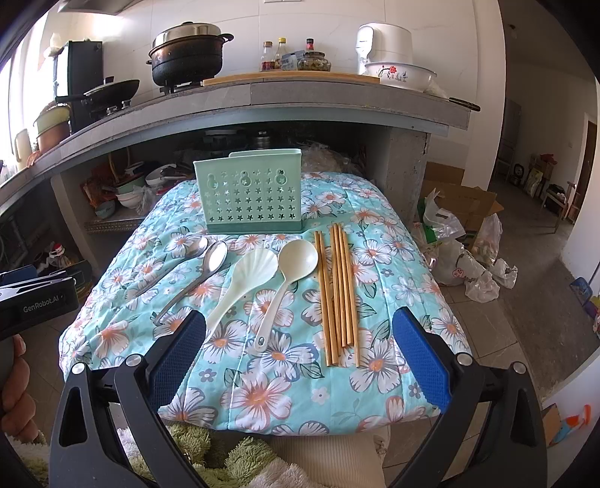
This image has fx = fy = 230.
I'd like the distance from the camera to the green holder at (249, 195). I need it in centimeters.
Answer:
I'd say 37.7 cm.
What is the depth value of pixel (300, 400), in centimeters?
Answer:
Somewhere near 18.4 cm.
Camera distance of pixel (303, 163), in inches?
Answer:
It's roughly 27.8 in from the lens.
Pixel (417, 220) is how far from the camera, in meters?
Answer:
0.815 m, roughly.
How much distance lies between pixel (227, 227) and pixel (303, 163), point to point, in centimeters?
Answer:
My estimate is 40.5 cm.
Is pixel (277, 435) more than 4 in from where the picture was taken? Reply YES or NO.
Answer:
YES.
